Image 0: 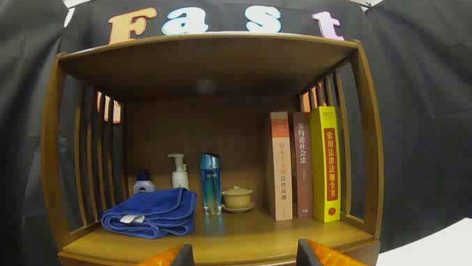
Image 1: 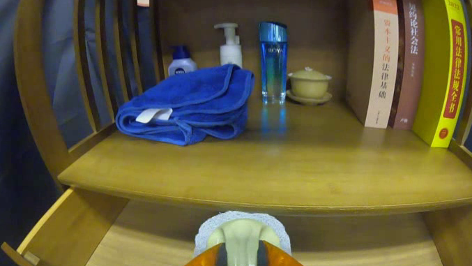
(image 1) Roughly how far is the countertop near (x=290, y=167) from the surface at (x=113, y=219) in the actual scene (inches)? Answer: 11.9 in
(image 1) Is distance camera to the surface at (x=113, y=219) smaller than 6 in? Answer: no
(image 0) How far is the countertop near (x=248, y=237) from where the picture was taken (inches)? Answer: 15.8 in
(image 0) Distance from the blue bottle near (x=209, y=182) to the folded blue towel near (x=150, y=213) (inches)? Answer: 9.2 in
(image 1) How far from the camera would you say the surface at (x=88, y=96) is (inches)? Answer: 12.3 in
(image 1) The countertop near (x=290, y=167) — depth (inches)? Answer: 9.5 in
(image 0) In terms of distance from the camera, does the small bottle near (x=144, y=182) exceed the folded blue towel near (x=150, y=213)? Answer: yes
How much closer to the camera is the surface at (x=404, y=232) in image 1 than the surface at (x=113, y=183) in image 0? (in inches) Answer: 13.2 in
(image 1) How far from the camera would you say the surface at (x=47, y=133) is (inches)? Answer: 9.1 in
